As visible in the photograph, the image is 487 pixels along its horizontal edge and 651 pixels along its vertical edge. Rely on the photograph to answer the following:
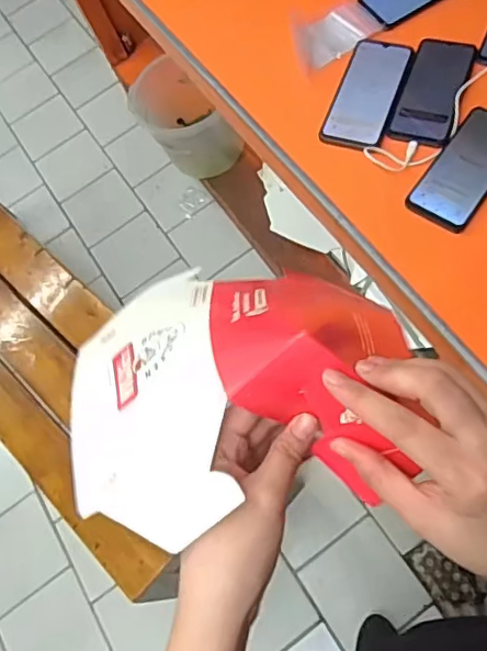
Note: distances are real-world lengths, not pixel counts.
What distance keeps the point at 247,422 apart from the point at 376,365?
0.08 meters

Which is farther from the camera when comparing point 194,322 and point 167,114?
point 167,114

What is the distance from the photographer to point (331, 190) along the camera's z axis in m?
0.73

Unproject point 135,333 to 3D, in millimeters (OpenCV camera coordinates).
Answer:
(-80, 5, 461)

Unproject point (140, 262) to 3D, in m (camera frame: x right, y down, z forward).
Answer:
(-0.283, -0.175, 1.701)

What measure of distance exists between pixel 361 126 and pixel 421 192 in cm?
11.8

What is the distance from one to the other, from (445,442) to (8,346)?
3.322ft

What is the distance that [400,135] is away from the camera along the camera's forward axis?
728 mm

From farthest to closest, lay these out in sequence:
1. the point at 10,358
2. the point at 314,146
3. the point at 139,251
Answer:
the point at 139,251 > the point at 10,358 > the point at 314,146

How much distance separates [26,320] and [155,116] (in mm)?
683

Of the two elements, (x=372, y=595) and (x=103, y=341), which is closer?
(x=103, y=341)

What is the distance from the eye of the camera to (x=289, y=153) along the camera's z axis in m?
0.75

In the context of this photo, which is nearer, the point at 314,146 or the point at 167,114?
the point at 314,146

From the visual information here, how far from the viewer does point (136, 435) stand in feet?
1.26

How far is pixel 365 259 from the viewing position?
2.311ft

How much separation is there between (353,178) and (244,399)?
0.45 metres

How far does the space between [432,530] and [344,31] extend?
69.3cm

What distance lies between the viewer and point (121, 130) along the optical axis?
1.82m

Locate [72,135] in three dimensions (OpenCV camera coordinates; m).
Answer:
(-0.521, -0.582, 1.859)

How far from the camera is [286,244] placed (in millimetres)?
1346

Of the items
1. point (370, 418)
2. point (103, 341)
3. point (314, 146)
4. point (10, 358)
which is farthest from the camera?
point (10, 358)

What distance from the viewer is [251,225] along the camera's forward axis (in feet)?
4.77

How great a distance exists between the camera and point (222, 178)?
149.4 centimetres
